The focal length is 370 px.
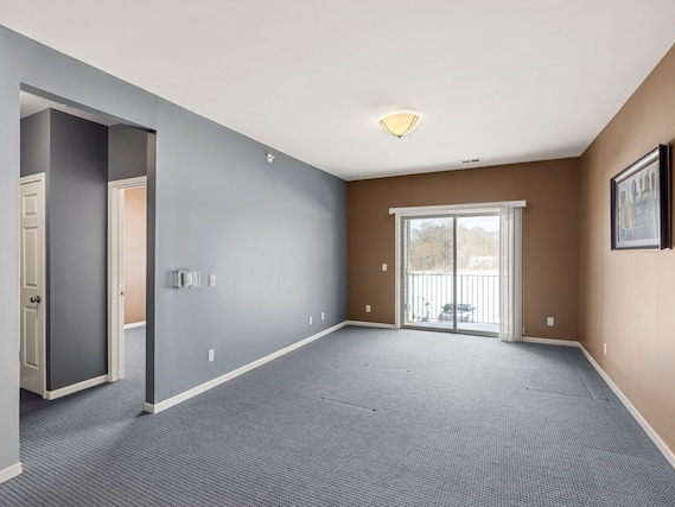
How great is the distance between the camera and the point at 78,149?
12.2ft

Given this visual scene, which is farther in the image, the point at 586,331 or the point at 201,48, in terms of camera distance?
the point at 586,331

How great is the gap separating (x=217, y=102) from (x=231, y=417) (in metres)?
2.73

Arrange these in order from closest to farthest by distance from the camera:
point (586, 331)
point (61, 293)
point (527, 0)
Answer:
point (527, 0) → point (61, 293) → point (586, 331)

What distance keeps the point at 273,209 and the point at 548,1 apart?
137 inches

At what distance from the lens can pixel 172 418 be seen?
3.03m

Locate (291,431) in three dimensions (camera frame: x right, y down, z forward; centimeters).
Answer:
(-35, 135, 283)

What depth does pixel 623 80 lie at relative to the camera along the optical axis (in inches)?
116

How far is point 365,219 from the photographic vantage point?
267 inches

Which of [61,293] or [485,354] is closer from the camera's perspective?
[61,293]

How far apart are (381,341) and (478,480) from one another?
342 cm

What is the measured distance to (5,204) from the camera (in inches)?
86.6

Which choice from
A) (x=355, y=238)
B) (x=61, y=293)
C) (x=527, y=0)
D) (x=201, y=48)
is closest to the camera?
(x=527, y=0)

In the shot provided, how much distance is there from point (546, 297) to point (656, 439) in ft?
10.2

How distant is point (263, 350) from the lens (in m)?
4.57

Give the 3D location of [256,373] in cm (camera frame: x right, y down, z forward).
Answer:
(-91, 134, 417)

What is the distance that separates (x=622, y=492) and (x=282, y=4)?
3.30m

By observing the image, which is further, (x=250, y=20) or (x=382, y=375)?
(x=382, y=375)

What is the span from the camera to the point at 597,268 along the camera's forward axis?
14.0ft

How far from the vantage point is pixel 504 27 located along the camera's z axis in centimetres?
225

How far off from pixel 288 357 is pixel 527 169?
4.42m

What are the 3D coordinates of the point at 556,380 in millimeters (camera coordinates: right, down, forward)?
(2295, 1329, 3954)

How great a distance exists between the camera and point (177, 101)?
3.30 metres
